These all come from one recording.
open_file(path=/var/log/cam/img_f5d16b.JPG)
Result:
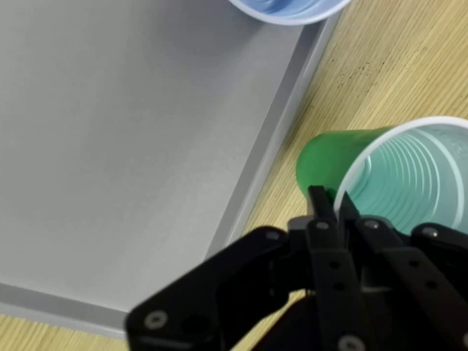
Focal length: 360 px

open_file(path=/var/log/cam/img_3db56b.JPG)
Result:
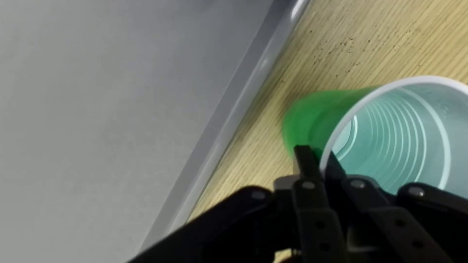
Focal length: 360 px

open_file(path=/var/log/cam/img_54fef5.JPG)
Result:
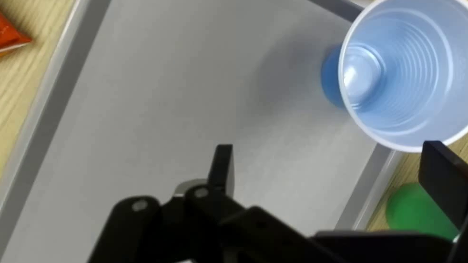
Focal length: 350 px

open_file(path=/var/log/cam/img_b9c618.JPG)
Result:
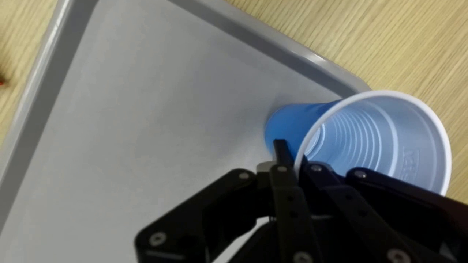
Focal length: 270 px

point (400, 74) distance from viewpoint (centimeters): 26
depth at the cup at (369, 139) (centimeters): 20
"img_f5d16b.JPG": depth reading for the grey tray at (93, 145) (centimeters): 31
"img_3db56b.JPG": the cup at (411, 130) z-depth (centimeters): 21
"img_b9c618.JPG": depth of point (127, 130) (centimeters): 26
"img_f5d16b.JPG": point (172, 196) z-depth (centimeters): 33
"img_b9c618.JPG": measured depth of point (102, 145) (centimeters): 26
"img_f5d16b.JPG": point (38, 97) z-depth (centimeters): 30
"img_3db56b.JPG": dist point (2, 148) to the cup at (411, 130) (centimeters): 29
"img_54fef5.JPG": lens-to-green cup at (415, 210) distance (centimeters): 28
